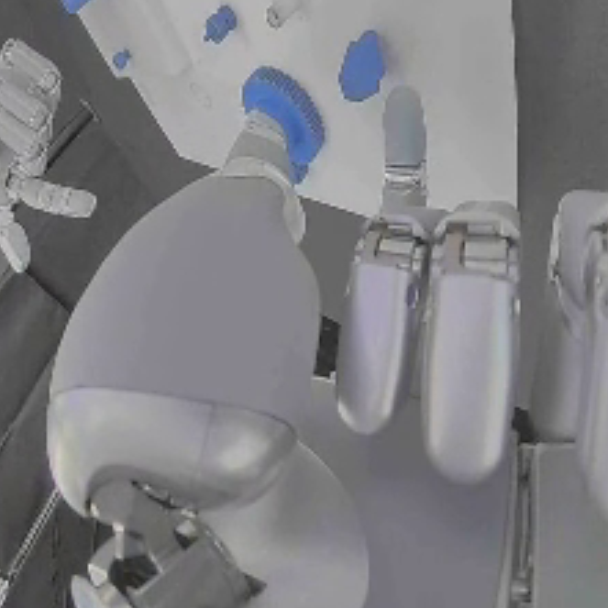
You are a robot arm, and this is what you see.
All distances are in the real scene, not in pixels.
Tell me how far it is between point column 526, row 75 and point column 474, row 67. ~2.1 cm
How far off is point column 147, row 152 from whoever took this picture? ~49.8 cm
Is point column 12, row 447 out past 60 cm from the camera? yes
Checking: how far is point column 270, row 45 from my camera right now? ~18.4 cm
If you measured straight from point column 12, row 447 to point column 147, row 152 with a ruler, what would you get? ~95.4 cm
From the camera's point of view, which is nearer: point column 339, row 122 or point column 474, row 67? point column 474, row 67
